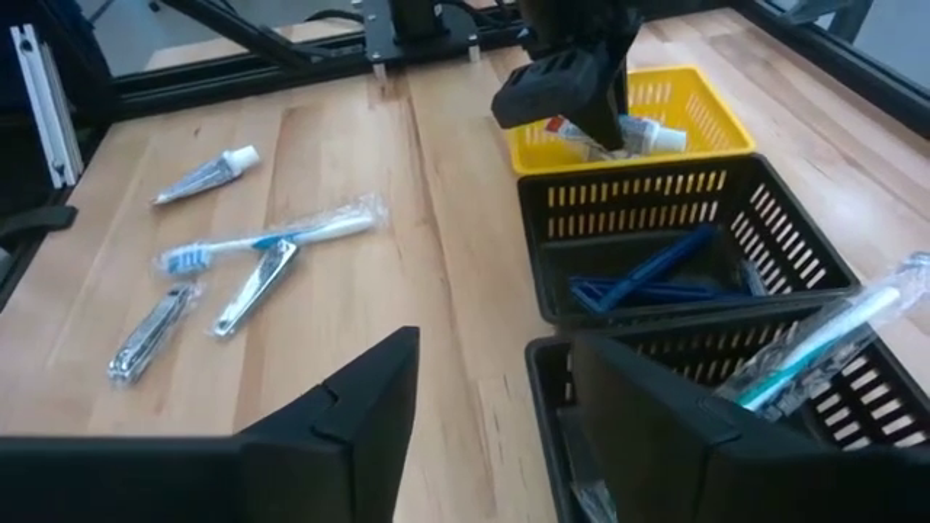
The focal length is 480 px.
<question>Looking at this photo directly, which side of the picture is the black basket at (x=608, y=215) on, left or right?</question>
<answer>right</answer>
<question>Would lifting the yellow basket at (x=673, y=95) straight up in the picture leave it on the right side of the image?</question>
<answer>yes</answer>
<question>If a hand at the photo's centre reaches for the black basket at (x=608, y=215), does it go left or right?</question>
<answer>right</answer>
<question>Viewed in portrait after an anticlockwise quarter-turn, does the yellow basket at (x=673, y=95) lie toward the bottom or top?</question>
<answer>top</answer>
